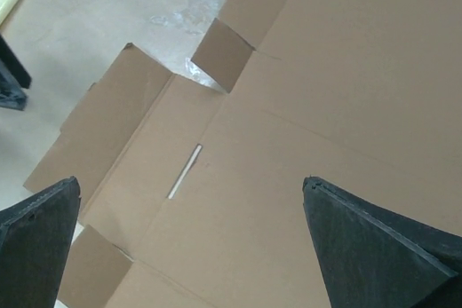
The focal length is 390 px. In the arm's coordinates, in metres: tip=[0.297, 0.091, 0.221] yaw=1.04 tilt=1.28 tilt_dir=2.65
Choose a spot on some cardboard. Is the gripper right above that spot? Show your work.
Cardboard: at (381, 50)
Where the gripper would land: (222, 241)
Error right in the image: about 0.172 m
Error up in the image: about 0.188 m
Image right, in the arm's axes = (cos(yaw), sin(yaw)) = (cos(1.04), sin(1.04)) = (0.506, 0.862)
Image up, in the arm's axes = (-sin(yaw), cos(yaw)) = (-0.862, 0.506)
Move = error right * image right + error up * image up = 0.172 * (0.506, 0.862) + 0.188 * (-0.862, 0.506) = (-0.075, 0.243) m
New position = tip + move = (0.297, 0.091) + (-0.075, 0.243) = (0.222, 0.334) m
Distance to move = sqrt((-0.075)^2 + 0.243^2) = 0.254 m
Lined up (within 0.02 m)? 0.254 >= 0.02, so no
